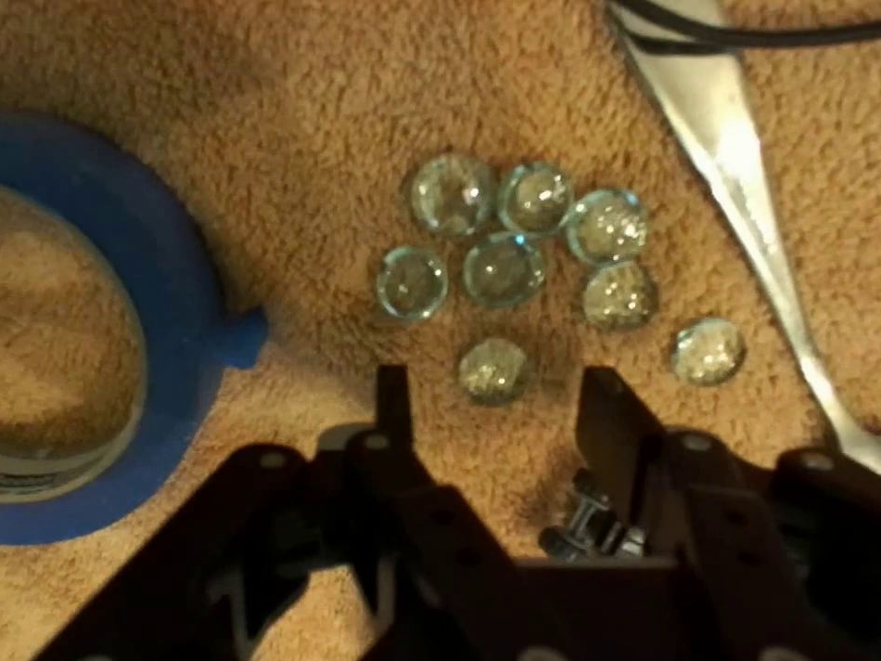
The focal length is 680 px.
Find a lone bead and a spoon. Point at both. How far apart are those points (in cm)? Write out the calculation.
Lone bead: at (709, 351), depth ≈ 17.7 cm
Spoon: at (735, 159), depth ≈ 15.9 cm
Offset in the image plane ≈ 4.5 cm
Depth offset = 17.7 - 15.9 = 1.8 cm
Distance = √(offset in the image plane² + depth offset²) = √(4.5² + 1.8²) = 4.8 cm
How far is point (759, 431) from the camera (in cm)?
18.5
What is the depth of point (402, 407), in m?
0.142
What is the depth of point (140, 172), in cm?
15.8
